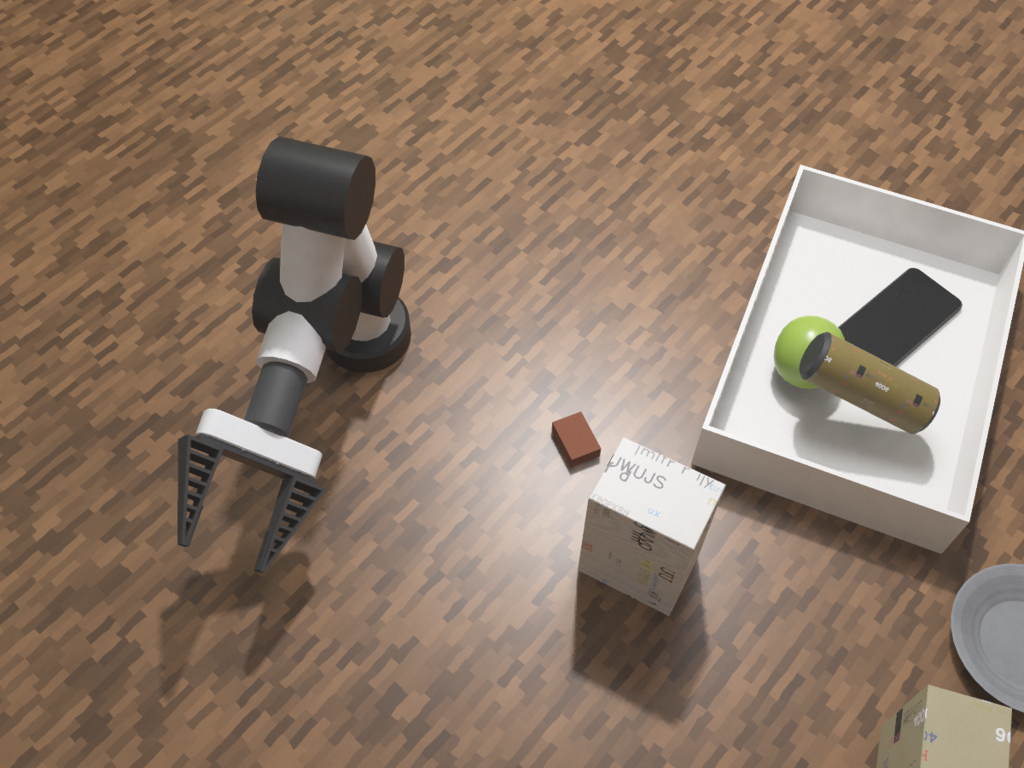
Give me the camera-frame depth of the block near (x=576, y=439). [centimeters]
Its depth is about 111 cm.
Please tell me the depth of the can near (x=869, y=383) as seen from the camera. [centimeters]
It's 105 cm away.
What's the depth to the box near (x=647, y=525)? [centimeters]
90 cm, roughly.
